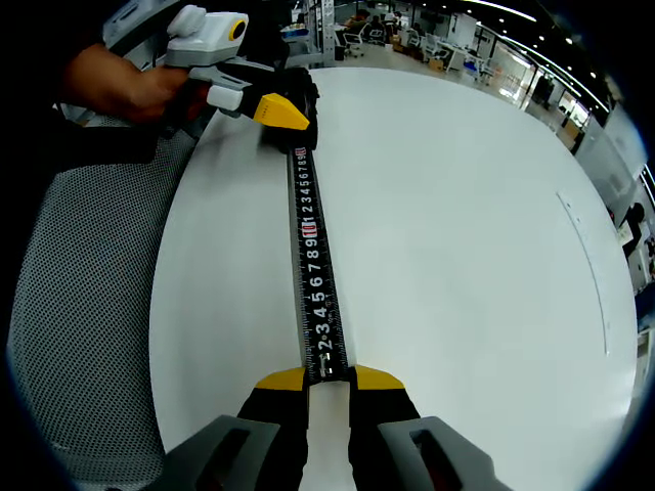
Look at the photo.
> How wide is the black tape measure at pixel column 325, row 360, for grasping purposes? A rough figure will do.
Roughly 22 mm.
> What's the z-distance of the black tape measure at pixel column 325, row 360 from the camera? A rough figure will do.
About 107 mm.
